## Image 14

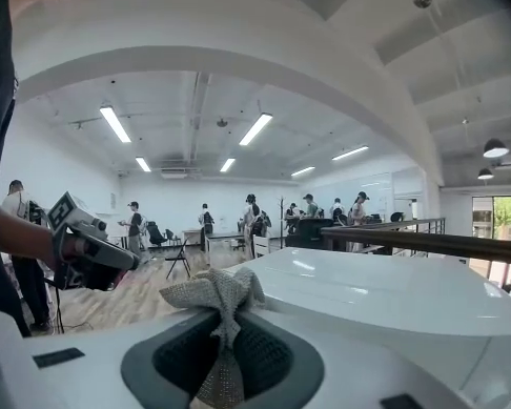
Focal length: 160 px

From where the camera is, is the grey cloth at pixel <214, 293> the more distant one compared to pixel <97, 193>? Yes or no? No
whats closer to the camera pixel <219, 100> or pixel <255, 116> Pixel <219, 100>
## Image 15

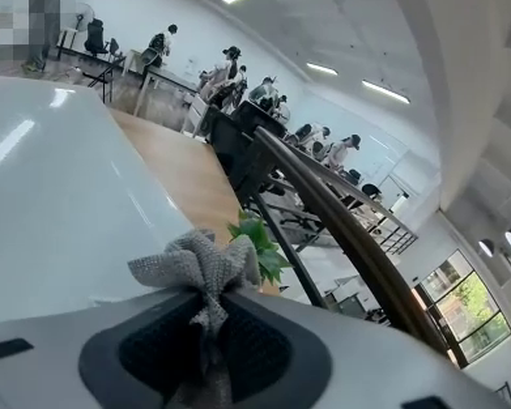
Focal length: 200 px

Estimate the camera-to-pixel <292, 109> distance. About 6.05 m
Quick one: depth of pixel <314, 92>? About 5.48 m
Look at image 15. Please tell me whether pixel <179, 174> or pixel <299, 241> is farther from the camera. Pixel <299, 241>
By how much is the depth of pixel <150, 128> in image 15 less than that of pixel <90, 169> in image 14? 2.21 m
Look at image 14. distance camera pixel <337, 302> About 0.16 m
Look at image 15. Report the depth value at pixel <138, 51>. About 3.65 m
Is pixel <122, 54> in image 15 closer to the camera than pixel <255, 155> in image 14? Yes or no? Yes
